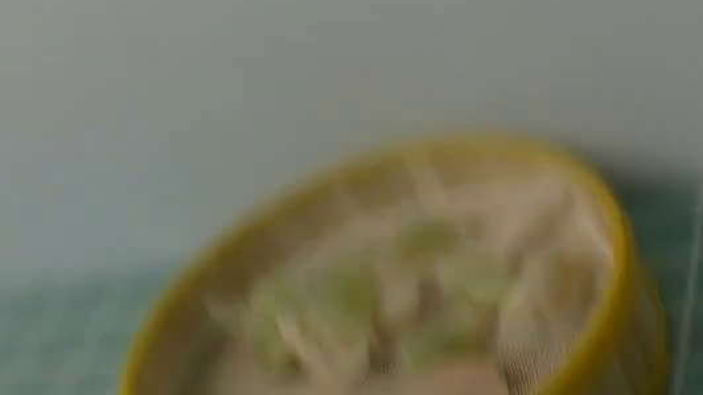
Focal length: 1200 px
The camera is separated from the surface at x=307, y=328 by 593mm.
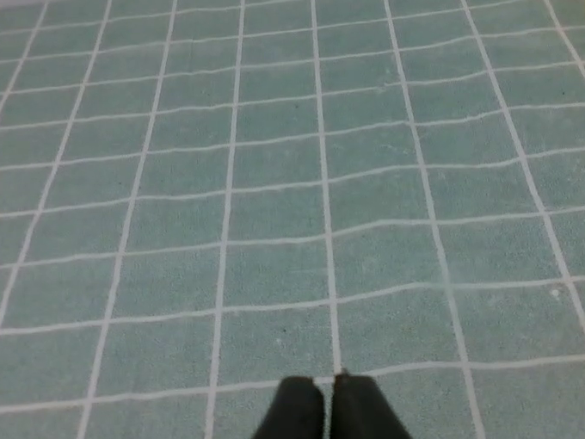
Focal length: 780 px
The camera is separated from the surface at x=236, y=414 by 278mm.
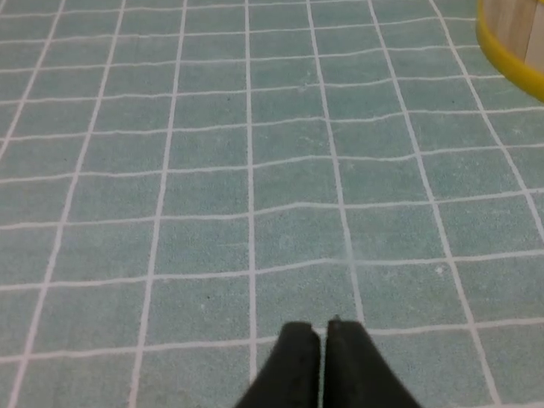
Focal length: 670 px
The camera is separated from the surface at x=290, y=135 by 394mm.
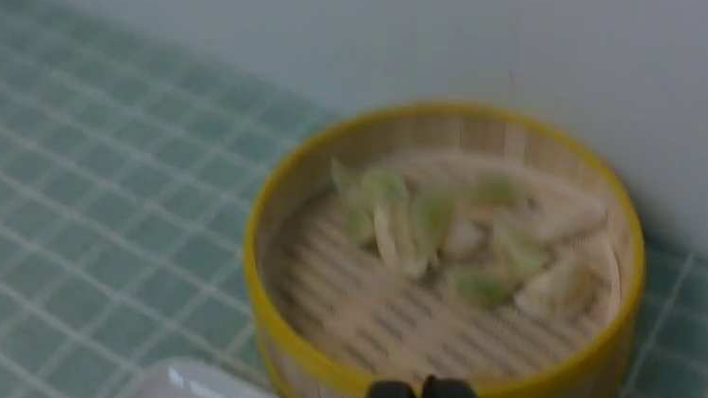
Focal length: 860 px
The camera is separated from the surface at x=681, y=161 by 589mm.
